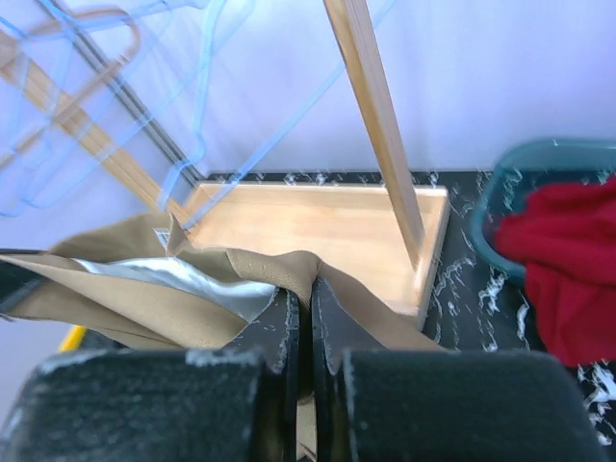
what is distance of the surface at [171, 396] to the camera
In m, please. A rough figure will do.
0.03 metres or so.

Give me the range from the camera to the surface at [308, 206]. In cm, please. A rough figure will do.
I'd say 78 centimetres.

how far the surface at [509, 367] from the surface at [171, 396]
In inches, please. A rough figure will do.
roughly 1 inch

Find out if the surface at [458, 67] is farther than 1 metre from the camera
nope

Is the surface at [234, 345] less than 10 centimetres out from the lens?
yep

